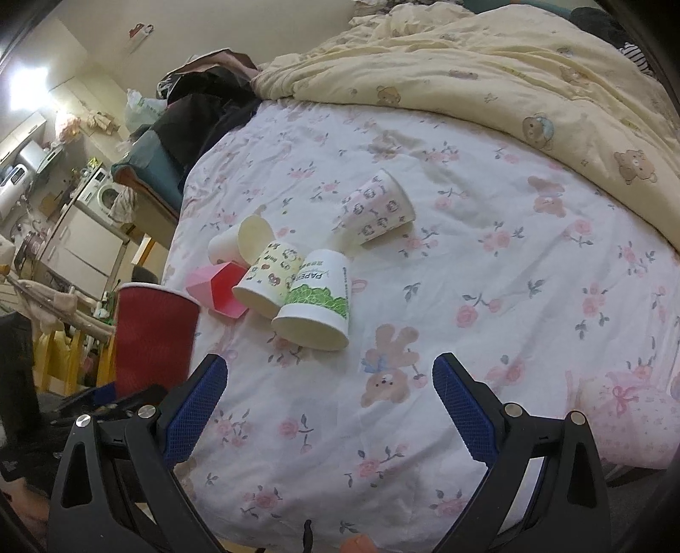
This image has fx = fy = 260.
camera depth of point x=462, y=357:
196 mm
camera depth of point x=235, y=423:
244 mm
camera depth of point x=398, y=194:
247 mm
camera depth of point x=542, y=198:
217 mm
camera depth of point x=274, y=205:
411 mm
camera depth of point x=336, y=357:
248 mm
